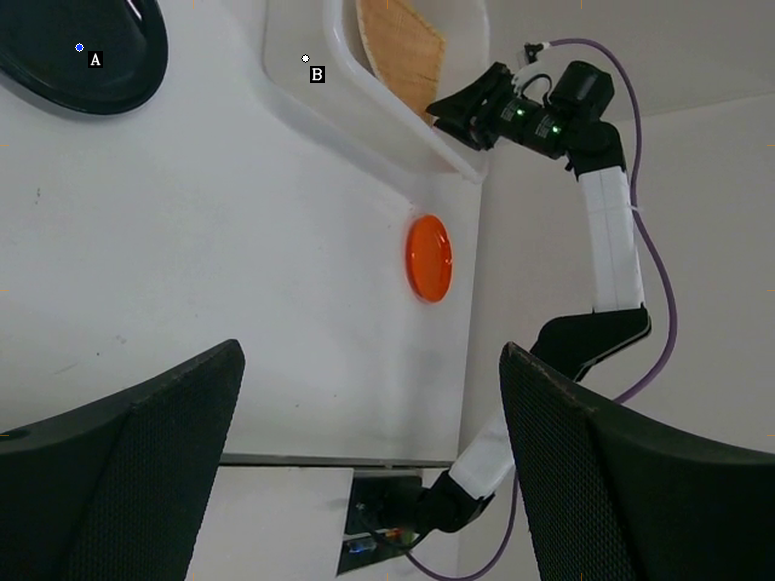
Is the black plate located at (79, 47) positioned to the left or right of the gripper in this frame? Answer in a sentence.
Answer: For the black plate located at (79, 47), it's left.
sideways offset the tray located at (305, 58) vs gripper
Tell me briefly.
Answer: 7.9 cm to the left, more or less.
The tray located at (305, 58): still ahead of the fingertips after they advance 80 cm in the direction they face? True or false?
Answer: False
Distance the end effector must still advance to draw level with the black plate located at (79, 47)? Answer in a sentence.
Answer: That'd be 27.4 cm.
